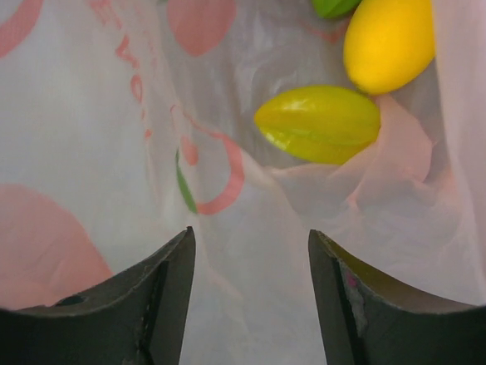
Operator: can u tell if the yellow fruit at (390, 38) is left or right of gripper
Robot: right
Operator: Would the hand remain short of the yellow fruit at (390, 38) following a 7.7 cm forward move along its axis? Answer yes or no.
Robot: Yes.
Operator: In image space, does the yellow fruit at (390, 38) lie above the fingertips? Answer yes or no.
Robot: Yes.
